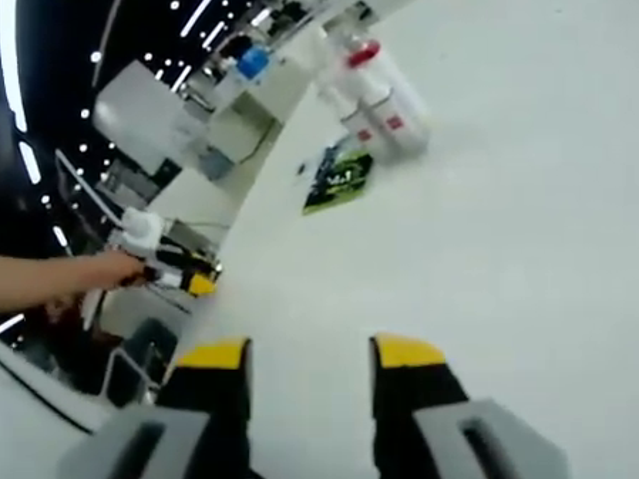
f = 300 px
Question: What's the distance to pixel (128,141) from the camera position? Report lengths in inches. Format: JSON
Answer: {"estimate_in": 150.7}

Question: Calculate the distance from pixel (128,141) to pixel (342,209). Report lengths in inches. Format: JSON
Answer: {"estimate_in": 190.3}

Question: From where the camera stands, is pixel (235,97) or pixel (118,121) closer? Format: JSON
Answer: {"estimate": "pixel (235,97)"}

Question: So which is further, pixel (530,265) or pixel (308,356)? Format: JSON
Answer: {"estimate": "pixel (308,356)"}

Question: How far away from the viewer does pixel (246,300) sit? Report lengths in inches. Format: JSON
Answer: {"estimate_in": 16.1}

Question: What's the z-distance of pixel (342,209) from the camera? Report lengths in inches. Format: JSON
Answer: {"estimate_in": 14.5}

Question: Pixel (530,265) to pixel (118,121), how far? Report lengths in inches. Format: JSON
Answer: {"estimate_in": 195.4}

